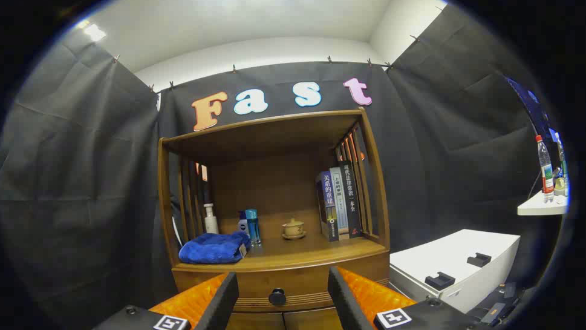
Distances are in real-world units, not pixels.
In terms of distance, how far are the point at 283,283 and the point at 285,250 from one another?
0.505ft

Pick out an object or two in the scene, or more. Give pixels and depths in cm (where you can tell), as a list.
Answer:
- countertop [305,250]: 50.5 cm
- blue container [251,225]: 66.7 cm
- small tan teacup [293,229]: 68.2 cm
- white shelf [541,206]
- white pump bottle [210,218]: 65.5 cm
- round dark knob [277,297]: 34.2 cm

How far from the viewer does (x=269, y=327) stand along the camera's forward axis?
13.49 inches

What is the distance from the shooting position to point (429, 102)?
122.6 centimetres

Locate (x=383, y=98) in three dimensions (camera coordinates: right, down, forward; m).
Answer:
(0.739, -0.649, 1.426)

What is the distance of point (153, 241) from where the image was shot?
863 mm

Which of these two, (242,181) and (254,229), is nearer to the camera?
(254,229)

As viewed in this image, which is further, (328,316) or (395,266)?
(395,266)

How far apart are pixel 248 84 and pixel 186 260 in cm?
162.9

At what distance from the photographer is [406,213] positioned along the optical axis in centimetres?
113.8

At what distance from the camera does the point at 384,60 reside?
5.428 ft

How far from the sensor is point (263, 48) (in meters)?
1.775

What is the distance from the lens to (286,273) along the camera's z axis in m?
0.388

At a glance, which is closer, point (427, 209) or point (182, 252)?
point (182, 252)

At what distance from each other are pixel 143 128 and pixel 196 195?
3.416ft

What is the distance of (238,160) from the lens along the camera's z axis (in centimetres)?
83.1

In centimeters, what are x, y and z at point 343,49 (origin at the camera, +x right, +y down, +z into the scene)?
(54.9, -144.0, 173.7)

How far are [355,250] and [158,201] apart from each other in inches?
47.95
